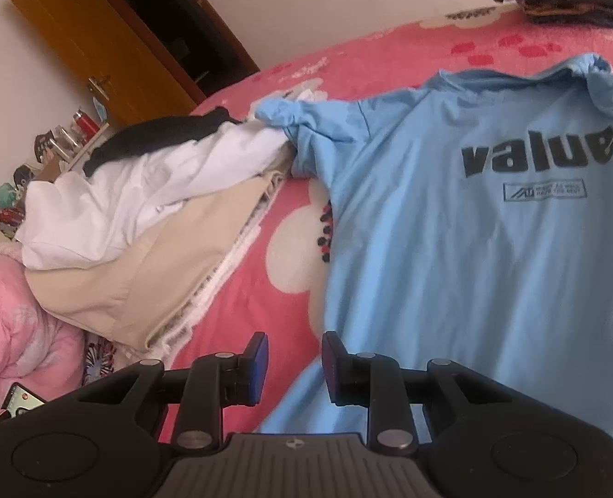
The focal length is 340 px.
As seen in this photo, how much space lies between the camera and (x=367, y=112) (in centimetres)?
43.8

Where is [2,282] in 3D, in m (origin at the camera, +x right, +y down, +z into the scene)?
(-0.404, 0.041, 0.322)

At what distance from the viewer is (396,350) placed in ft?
0.78

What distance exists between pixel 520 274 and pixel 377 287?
0.388 feet

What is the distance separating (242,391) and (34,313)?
43.4cm

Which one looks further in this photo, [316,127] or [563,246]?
[316,127]

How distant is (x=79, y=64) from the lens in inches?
59.67

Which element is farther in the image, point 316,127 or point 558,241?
point 316,127

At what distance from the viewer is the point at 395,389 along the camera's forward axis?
82 mm

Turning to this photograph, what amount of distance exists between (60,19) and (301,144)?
217.7 centimetres

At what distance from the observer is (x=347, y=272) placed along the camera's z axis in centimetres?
30.8

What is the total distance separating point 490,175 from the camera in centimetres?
28.3

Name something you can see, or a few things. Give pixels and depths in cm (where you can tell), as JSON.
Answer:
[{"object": "phone", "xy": [22, 397]}, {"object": "wooden door", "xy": [113, 43], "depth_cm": 173.1}]

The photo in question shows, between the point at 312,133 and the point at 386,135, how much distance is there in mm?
92

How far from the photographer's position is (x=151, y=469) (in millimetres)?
44

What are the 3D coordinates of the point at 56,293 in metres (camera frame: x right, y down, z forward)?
(-0.310, 0.053, 0.345)

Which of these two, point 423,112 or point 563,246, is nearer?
point 563,246

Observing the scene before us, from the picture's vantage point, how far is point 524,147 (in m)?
0.28
